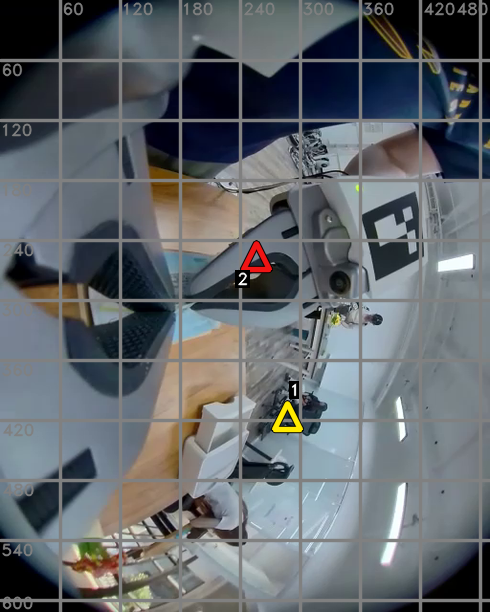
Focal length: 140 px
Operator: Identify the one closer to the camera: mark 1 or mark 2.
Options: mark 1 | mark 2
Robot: mark 2
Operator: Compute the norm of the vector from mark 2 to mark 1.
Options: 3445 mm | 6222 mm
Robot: 3445 mm
